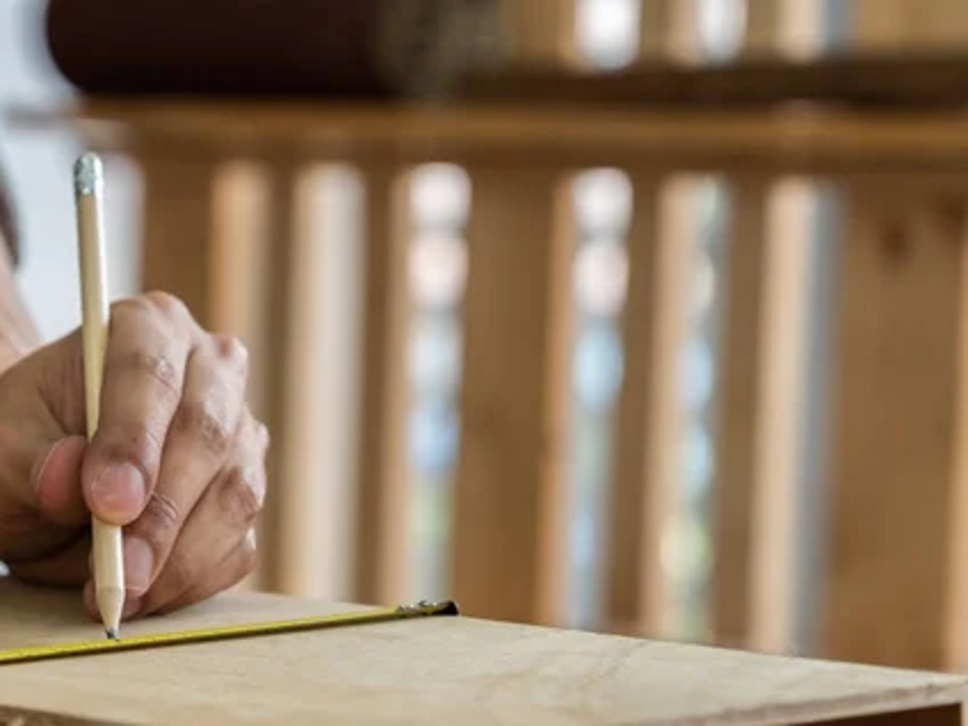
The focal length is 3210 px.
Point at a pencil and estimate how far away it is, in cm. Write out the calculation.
Pixel: (92, 368)
Edge pixels: (87, 158), (110, 638)
Span in the image = √((110 - 87)² + (638 - 158)²) = 481 px
Real span ≈ 14.3 cm
Depth = focal length × real span / span in the image = 3210 × 14.3 / 481 = 95.4 cm
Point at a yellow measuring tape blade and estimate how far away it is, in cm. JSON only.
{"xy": [158, 642], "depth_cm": 90.2}
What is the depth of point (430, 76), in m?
1.802
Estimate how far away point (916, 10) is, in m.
1.718
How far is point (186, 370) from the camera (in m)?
0.980
